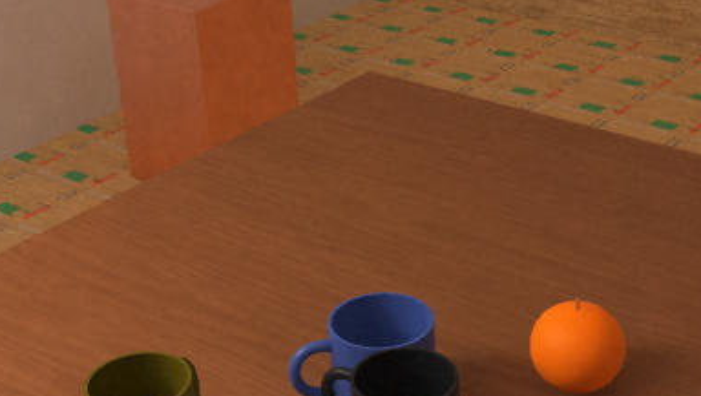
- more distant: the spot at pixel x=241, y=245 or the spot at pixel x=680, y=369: the spot at pixel x=241, y=245
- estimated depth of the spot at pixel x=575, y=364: 1.1 metres
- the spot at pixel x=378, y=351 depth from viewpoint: 1.1 metres
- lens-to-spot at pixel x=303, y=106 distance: 1.7 metres
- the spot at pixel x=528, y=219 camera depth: 1.4 metres
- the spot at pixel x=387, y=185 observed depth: 1.5 metres
